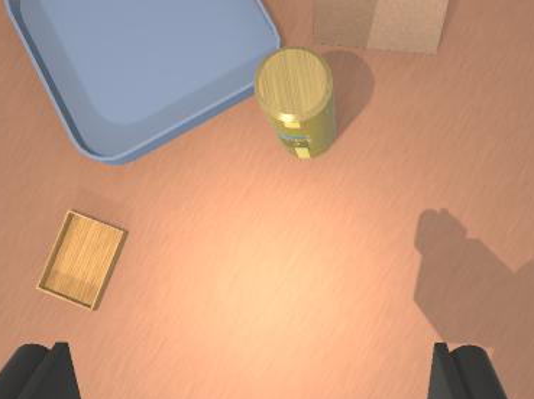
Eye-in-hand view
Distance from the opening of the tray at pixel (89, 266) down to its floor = 0.4 in
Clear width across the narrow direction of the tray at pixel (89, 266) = 2.1 in
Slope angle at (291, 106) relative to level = 1°
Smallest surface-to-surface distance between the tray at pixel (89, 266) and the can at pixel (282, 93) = 6.3 in
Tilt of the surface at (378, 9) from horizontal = 58°
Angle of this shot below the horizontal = 79°
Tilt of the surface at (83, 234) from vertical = 90°
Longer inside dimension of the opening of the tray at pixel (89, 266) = 2.8 in
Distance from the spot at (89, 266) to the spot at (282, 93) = 10.3 in
